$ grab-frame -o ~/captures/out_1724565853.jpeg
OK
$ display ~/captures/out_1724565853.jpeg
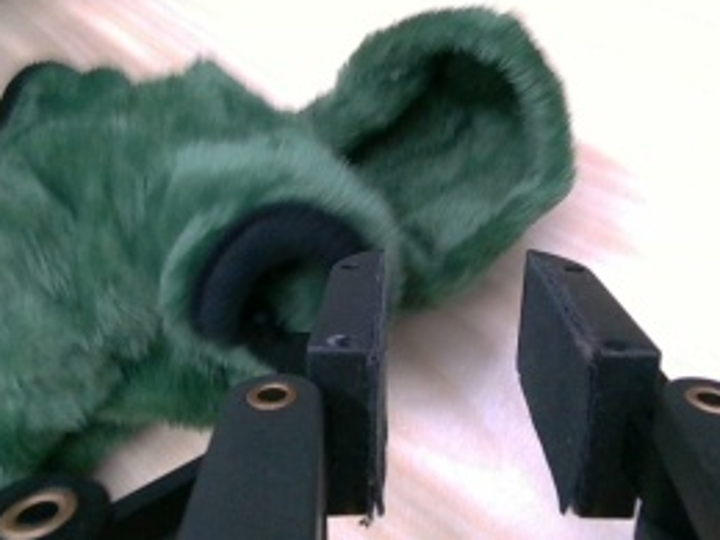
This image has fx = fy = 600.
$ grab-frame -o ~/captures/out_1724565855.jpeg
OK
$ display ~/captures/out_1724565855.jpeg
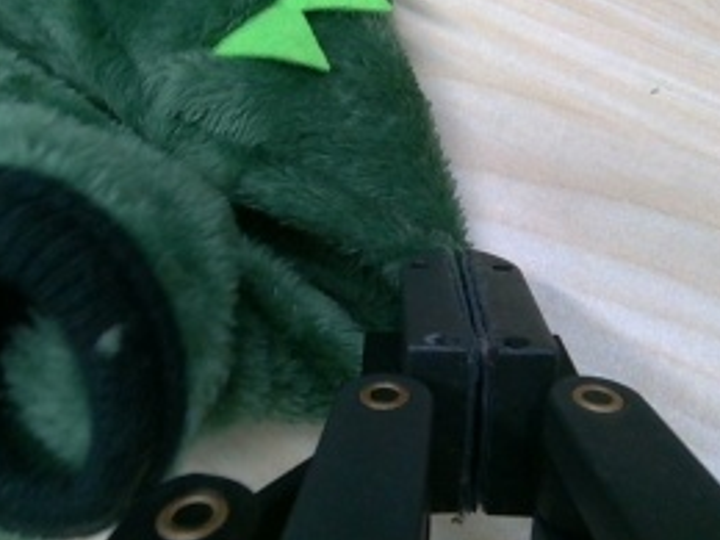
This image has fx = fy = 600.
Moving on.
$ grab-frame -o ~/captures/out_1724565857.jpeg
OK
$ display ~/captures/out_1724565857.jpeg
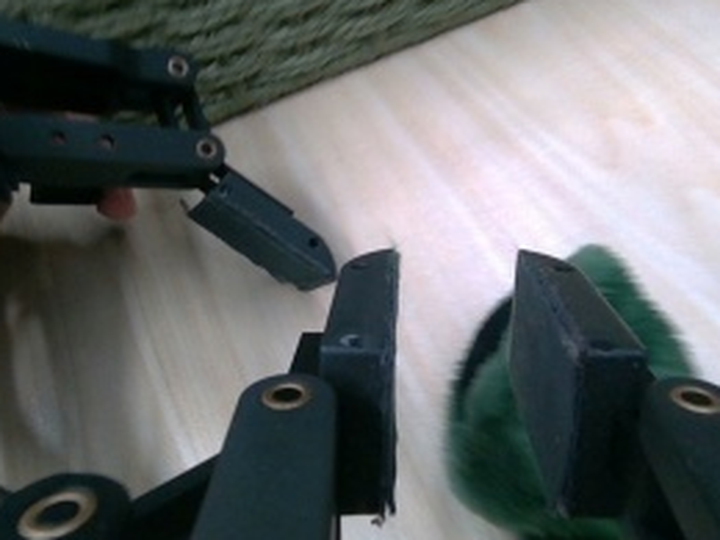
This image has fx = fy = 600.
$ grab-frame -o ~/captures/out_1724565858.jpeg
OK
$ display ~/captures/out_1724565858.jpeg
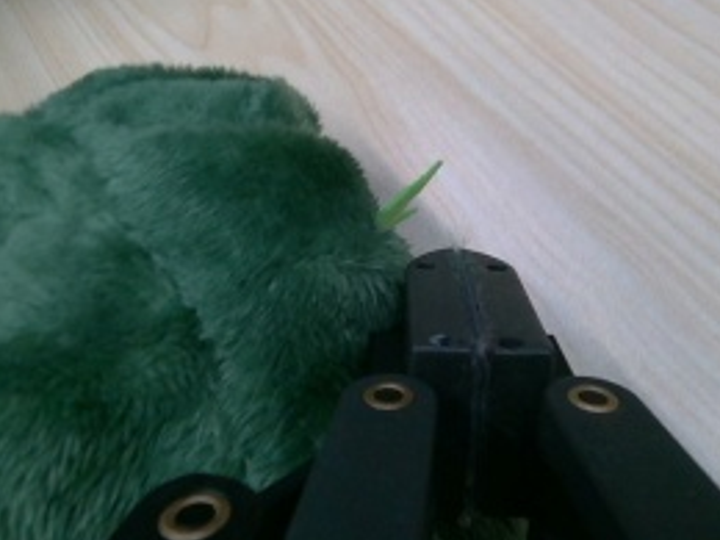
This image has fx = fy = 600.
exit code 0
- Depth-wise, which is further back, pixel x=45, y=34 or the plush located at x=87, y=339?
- Pixel x=45, y=34
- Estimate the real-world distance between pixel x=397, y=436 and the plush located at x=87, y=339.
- Approx. 4.6 cm
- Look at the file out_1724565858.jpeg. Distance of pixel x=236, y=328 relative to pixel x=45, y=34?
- Approx. 19.5 cm
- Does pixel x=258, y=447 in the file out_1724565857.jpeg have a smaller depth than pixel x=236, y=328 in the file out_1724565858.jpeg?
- Yes
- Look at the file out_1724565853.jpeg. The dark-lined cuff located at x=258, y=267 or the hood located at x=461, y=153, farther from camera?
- The hood
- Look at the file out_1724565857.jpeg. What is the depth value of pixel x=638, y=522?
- Approx. 7.0 cm
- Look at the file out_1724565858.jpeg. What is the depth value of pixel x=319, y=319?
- Approx. 8.8 cm
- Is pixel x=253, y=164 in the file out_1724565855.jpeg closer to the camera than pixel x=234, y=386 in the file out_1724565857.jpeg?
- Yes
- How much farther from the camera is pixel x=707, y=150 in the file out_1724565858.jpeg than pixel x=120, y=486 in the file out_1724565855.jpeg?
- 7.7 cm
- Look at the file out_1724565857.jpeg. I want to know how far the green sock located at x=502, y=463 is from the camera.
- Approx. 14.2 cm
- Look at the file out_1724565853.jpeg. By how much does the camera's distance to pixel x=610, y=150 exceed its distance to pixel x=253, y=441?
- Approx. 14.8 cm
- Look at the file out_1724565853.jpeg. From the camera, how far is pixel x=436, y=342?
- Approx. 18.2 cm
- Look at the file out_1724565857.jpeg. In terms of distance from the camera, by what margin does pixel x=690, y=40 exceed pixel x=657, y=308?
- Approx. 4.8 cm
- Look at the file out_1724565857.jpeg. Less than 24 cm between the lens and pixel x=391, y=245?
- Yes
